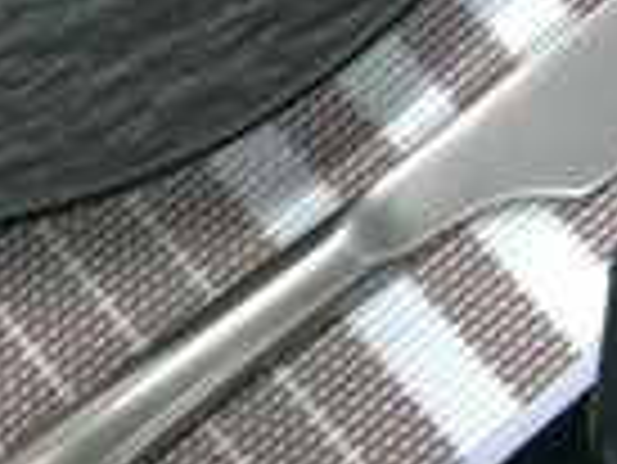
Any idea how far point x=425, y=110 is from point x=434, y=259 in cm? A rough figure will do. Approx. 2 cm
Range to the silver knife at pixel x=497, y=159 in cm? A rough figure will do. Approx. 15 cm
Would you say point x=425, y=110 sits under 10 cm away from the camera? No
